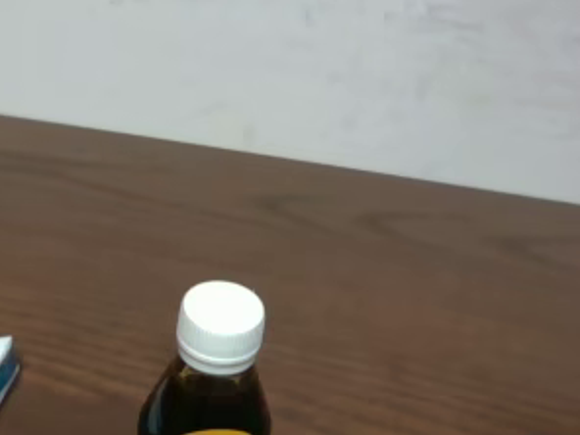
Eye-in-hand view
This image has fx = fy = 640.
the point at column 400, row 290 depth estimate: 45.3 centimetres
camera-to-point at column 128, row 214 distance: 48.1 centimetres
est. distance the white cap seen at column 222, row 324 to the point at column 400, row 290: 26.0 centimetres
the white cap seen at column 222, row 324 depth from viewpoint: 21.2 centimetres
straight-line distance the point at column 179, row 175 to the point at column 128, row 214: 8.5 centimetres
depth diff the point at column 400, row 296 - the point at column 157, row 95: -14.8 centimetres
